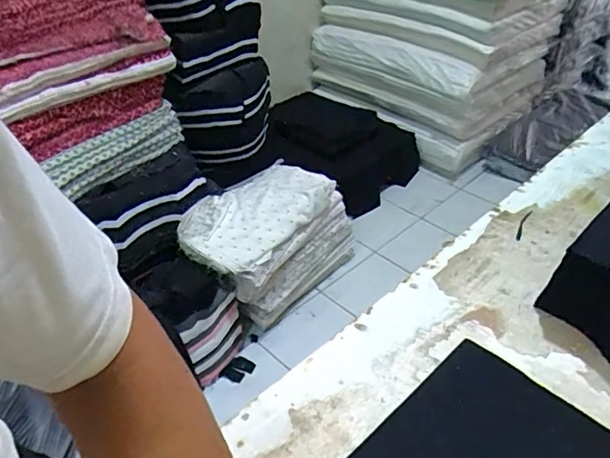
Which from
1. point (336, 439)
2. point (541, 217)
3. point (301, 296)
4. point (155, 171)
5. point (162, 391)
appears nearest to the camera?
point (162, 391)

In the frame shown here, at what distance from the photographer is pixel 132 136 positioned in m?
1.531

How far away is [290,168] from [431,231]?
0.660 metres

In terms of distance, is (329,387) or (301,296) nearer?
(329,387)

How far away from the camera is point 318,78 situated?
2.812 metres

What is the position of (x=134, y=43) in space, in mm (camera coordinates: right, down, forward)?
(-475, -517, 1411)

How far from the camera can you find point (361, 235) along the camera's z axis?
1.927 m

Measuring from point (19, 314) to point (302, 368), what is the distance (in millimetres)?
380

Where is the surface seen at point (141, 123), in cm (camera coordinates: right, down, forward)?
(-49.8, -32.0, 154.7)

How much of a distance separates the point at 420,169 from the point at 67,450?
76.56 inches

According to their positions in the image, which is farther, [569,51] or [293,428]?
[569,51]

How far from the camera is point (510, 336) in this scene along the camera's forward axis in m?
0.611

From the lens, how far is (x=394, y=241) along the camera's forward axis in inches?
78.18

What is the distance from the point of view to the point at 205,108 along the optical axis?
71.57 inches

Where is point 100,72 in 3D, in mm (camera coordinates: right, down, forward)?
(-574, -439, 1418)

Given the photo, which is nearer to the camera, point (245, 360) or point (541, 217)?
point (541, 217)

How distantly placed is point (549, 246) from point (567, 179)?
0.194m

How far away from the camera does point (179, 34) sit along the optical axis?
1.839 metres

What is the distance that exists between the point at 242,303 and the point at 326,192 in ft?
1.453

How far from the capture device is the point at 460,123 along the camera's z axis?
7.169 ft

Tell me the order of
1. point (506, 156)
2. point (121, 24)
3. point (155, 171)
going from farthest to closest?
1. point (506, 156)
2. point (155, 171)
3. point (121, 24)

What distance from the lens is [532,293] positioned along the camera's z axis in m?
0.654

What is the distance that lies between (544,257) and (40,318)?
0.647 m
